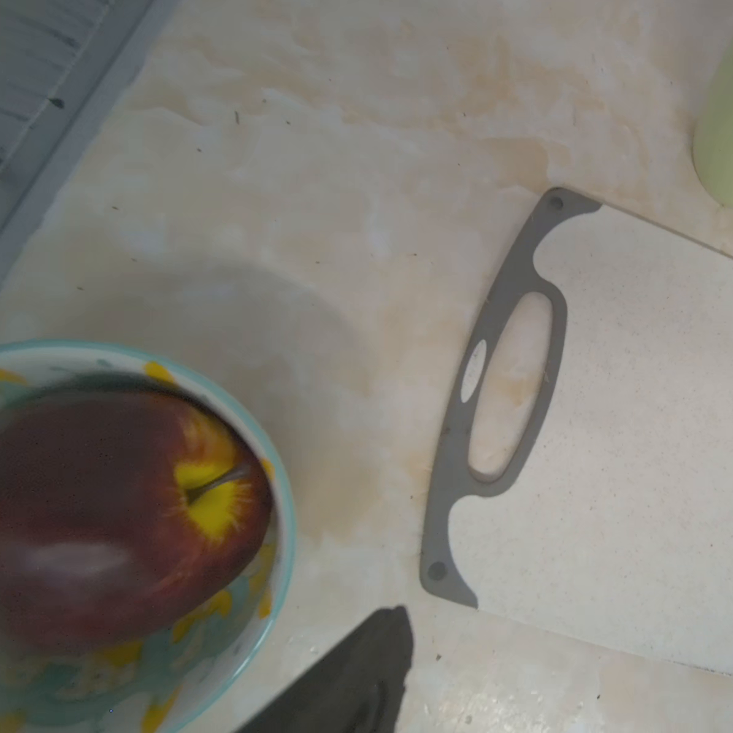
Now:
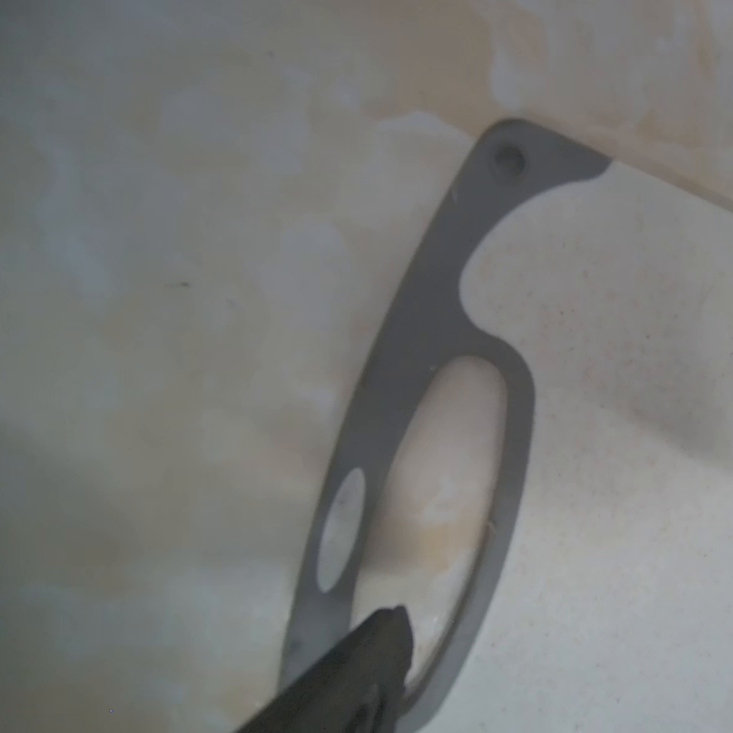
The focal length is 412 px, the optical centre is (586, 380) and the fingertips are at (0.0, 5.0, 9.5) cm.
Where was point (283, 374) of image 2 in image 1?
[451, 296]
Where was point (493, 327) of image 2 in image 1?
[548, 277]
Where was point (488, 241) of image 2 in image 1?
[546, 238]
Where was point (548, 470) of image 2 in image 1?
[574, 351]
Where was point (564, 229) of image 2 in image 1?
[581, 234]
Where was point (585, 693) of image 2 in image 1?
[595, 487]
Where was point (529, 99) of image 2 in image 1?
[564, 179]
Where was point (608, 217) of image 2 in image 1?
[601, 229]
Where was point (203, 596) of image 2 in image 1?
[405, 401]
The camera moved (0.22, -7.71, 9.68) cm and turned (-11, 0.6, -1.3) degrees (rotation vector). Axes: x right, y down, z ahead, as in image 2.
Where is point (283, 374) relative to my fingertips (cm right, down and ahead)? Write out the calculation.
In image 1: (451, 296)
Lens distortion: small
Without the rotation = (451, 296) rotated by (11, -0.6, 1.3) degrees = (441, 205)
Shift in y = 205 - 374 = -169 px
Pixels from centre = 205 - 380 = -175 px
Depth = (focal length * move down - pixels from centre * move ahead) / shift = (412 * (-7.71) - (-175) * 9.68) / (-169) = (-3176.52 - (-1694)) / (-169) = -1482.52 / (-169) = 8.8 cm
Right of the camera = (x - centre x) * depth / focal length = (283 - 586) * 8.8 / 412 = -6.5 cm
Down from the camera = (y - centre y) * depth / focal length = (374 - 380) * 8.8 / 412 = -0.1 cm
Offset = (right, down, depth) - fingertips = (-6.5, -0.1, 8.8) - (0.0, 5.0, 9.5) = (-6.5, -5.1, -0.7) cm
If I closed now, would that point be between the fingertips? no
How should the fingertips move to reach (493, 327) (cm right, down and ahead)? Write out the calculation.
In image 1: (548, 277)
Lens distortion: small
Without the rotation = (548, 277) rotated by (11, -0.6, 1.3) degrees = (544, 186)
Shift in y = 186 - 327 = -141 px
Pixels from centre = 186 - 380 = -194 px
Depth = (focal length * move down - pixels from centre * move ahead) / shift = (412 * (-7.71) - (-194) * 9.68) / (-141) = (-3176.52 - (-1877.92)) / (-141) = -1298.6 / (-141) = 9.2 cm
Right of the camera = (x - centre x) * depth / focal length = (493 - 586) * 9.2 / 412 = -2.1 cm
Down from the camera = (y - centre y) * depth / focal length = (327 - 380) * 9.2 / 412 = -1.2 cm
Offset = (right, down, depth) - fingertips = (-2.1, -1.2, 9.2) - (0.0, 5.0, 9.5) = (-2.1, -6.2, -0.3) cm
If I closed now, would that point be between the fingertips? no
